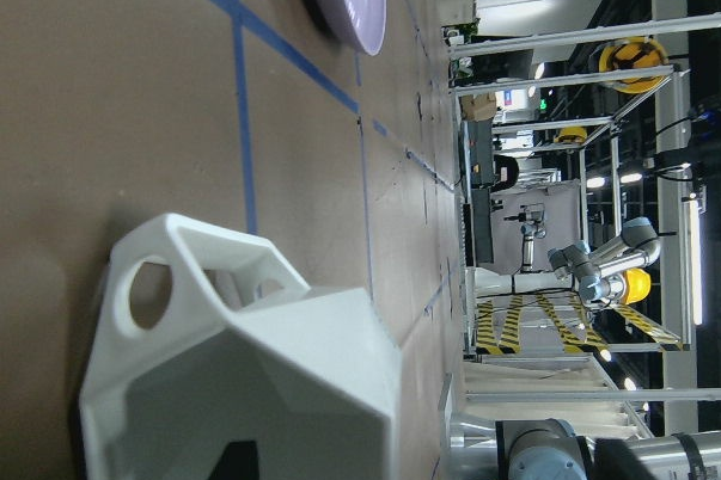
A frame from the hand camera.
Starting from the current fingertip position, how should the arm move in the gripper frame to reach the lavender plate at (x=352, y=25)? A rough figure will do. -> Left 1 inch, up 7 inches, forward 8 inches.
